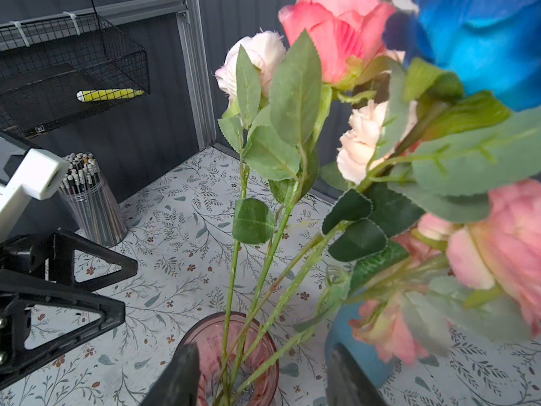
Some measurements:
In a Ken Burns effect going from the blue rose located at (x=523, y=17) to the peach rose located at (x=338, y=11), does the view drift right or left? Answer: left
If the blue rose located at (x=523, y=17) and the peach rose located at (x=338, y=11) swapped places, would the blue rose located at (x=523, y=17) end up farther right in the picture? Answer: no
